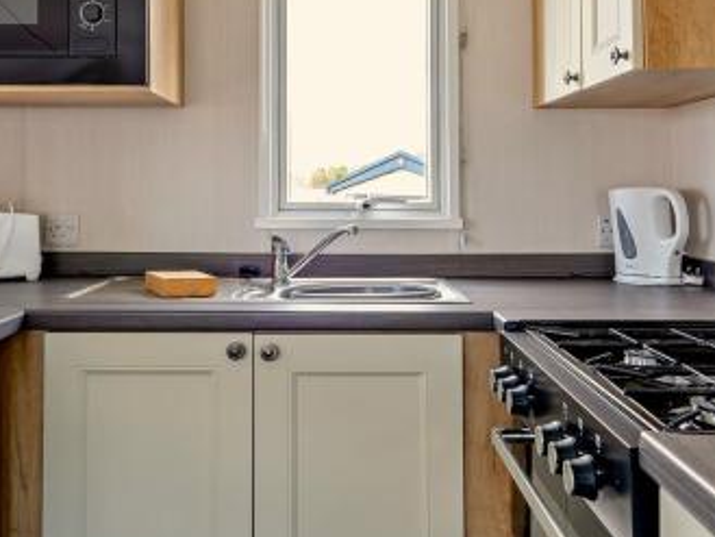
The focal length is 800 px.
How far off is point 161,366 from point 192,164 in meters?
0.83

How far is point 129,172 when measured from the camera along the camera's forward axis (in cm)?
232

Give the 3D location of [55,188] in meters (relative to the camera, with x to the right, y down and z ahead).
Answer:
(-0.90, -0.24, 2.31)

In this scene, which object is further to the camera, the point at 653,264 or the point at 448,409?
the point at 653,264

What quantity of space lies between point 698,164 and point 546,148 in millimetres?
403

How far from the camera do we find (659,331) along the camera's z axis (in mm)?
1552

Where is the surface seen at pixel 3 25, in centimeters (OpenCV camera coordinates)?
(-88, -60, 191)

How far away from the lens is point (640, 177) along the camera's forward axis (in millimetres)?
2409

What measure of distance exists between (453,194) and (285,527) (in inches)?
43.3

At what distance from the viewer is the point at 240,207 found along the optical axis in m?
2.34

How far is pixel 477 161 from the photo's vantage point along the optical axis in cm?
239

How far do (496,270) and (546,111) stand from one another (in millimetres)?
487

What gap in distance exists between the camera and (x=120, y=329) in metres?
1.68

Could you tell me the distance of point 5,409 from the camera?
167 cm

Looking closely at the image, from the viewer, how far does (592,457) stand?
1042mm

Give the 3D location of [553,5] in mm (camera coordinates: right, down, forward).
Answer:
(514, -702, 2174)

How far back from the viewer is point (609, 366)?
126 cm

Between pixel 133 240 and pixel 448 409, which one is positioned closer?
pixel 448 409

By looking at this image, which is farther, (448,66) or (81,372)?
(448,66)

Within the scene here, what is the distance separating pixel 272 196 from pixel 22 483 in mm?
1054

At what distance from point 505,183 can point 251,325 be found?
40.6 inches
